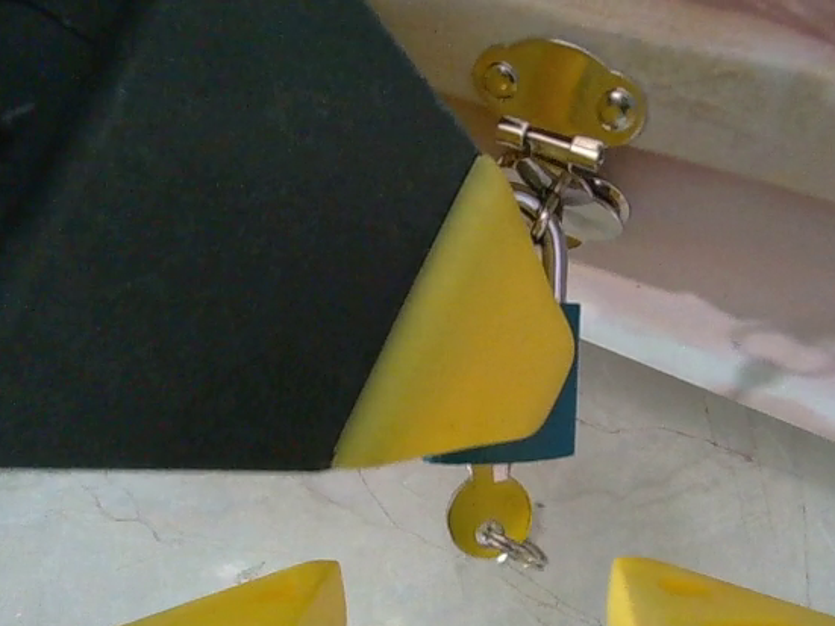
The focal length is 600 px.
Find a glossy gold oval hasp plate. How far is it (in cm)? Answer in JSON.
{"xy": [540, 82], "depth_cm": 7.8}
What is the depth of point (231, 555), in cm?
19.9
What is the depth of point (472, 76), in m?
0.082
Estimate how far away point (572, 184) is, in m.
0.090
